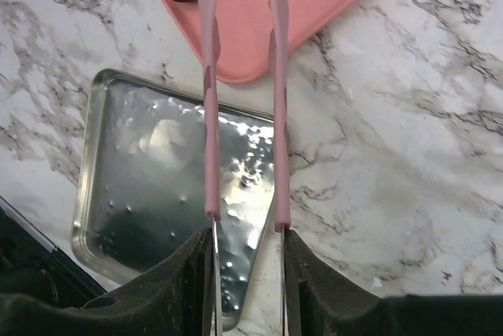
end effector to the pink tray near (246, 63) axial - 6.1 in
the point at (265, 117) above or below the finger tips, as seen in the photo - above
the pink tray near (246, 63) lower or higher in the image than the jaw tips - higher
